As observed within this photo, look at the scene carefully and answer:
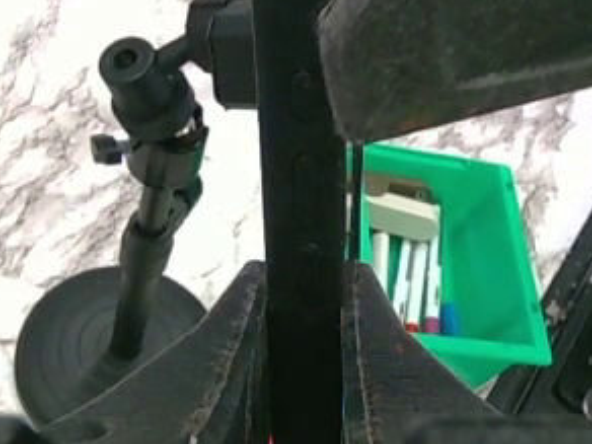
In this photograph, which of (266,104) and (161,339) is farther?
(161,339)

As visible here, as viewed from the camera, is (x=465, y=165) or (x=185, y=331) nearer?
(x=185, y=331)

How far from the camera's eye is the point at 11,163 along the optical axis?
1.664 ft

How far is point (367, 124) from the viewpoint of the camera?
0.080 meters

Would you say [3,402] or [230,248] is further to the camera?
[230,248]

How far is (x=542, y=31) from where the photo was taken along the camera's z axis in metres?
0.079

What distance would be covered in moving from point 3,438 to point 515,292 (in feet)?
1.543

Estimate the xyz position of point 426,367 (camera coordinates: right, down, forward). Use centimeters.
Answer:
(1.5, 1.7, 9.3)

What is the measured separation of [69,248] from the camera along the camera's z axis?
0.490 m

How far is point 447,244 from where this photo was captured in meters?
0.574

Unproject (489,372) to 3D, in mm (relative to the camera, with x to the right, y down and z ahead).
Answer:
(117, 90, 478)

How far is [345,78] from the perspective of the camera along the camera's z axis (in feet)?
0.259

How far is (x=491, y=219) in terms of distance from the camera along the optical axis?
52.9cm

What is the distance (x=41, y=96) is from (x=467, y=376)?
1.088ft

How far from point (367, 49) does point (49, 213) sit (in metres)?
0.448

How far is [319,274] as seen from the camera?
0.371ft

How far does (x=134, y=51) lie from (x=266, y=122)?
15.6 centimetres
